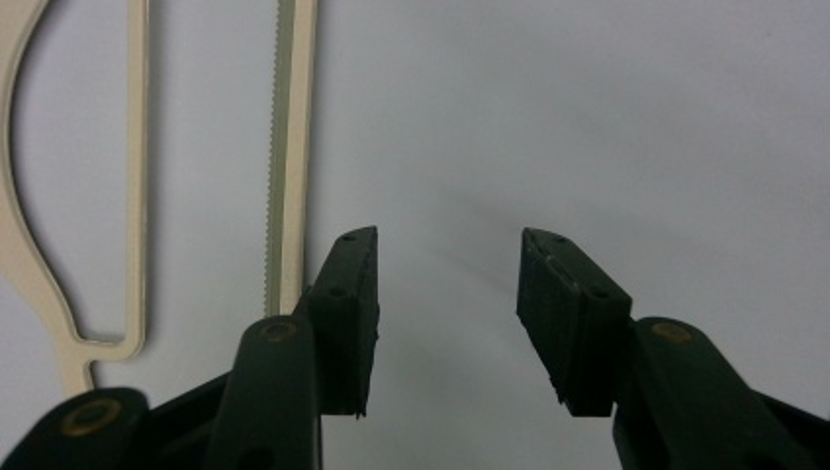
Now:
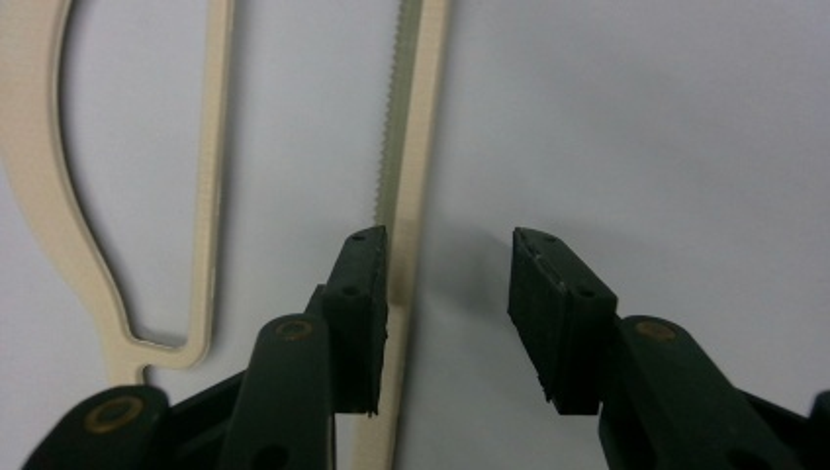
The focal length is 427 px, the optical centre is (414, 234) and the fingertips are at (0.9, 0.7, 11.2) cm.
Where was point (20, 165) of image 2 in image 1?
out of view
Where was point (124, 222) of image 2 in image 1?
[53, 209]
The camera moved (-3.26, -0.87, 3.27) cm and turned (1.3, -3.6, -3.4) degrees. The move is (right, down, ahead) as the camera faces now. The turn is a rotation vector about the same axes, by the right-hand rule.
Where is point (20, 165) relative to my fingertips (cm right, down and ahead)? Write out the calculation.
Same point in image 1: out of view, so can't triangulate
Depth ≈ 11.0 cm
Right of the camera = (x - centre x) × depth / focal length = (20 - 414) × 11.0 / 427 = -10.1 cm
Down from the camera = (y - centre y) × depth / focal length = (165 - 234) × 11.0 / 427 = -1.8 cm
From the fingertips = (right, down, depth) - fingertips = (-10.1, -1.8, 11.0) - (0.9, 0.7, 11.2) = (-11.0, -2.5, -0.2) cm
Between the fingers? no
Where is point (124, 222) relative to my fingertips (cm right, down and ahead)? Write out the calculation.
Same point in image 1: (53, 209)
Lens distortion: small, but the point shifts too little to triangulate reliably
Depth ≈ 11.5 cm
Right of the camera = (x - centre x) × depth / focal length = (124 - 414) × 11.5 / 427 = -7.8 cm
Down from the camera = (y - centre y) × depth / focal length = (222 - 234) × 11.5 / 427 = -0.3 cm
From the fingertips = (right, down, depth) - fingertips = (-7.8, -0.3, 11.5) - (0.9, 0.7, 11.2) = (-8.7, -1.0, 0.3) cm
Between the fingers? no
